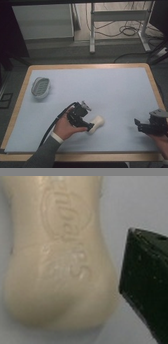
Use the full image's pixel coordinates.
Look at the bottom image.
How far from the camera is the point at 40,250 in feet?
0.43

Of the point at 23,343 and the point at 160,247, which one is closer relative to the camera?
the point at 160,247

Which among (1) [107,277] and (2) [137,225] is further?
(2) [137,225]

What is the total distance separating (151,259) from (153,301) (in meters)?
0.01

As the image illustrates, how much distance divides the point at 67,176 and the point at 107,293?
54mm

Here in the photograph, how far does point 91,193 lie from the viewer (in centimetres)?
14.6

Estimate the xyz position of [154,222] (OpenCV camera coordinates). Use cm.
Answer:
(3.6, -2.1, 18.3)

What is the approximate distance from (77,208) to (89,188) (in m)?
0.01

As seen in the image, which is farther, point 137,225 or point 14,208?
point 137,225

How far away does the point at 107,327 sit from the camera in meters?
0.16

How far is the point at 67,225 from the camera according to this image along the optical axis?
13.6 cm

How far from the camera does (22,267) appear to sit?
0.13 meters

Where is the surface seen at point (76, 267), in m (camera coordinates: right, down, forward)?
(-0.004, 0.003, 0.133)

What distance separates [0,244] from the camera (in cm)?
15.4

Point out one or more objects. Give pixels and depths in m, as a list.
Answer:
- soap (60, 232): 0.134 m

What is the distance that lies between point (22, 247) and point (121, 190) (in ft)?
0.24

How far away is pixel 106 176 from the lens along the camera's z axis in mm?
179

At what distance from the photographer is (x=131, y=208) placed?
18.0 centimetres
